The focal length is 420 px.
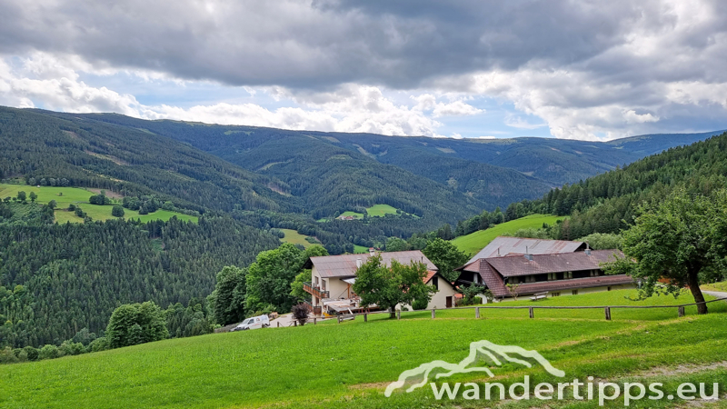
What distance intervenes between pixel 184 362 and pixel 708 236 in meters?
29.2

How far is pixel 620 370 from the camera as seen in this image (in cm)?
1402

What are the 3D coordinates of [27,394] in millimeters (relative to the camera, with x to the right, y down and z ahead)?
(-13398, 7596, 16891)

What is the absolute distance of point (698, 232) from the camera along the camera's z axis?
2456cm

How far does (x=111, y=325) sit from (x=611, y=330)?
62749mm

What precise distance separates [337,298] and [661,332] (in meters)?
43.3

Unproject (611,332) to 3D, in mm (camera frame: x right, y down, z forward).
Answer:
(11846, 6108, 20250)

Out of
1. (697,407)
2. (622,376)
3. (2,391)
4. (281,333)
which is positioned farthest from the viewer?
(281,333)

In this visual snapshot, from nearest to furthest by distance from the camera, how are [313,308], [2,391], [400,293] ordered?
[2,391], [400,293], [313,308]

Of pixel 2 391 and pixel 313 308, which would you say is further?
pixel 313 308

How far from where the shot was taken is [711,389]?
1197 centimetres

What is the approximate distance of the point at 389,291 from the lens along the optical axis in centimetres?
3625

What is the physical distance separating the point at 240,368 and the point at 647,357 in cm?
1615

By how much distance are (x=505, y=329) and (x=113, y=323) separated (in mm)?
57588

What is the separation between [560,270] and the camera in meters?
56.9

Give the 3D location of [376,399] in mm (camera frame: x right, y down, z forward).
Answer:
(403, 5961, 12945)

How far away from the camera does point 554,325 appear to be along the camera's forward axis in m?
23.8

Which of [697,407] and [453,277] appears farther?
[453,277]

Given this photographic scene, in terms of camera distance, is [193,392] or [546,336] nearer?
[193,392]

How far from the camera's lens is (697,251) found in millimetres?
24672

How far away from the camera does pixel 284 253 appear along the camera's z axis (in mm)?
73188

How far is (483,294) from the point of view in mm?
53938

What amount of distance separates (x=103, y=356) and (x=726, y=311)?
38.0 m
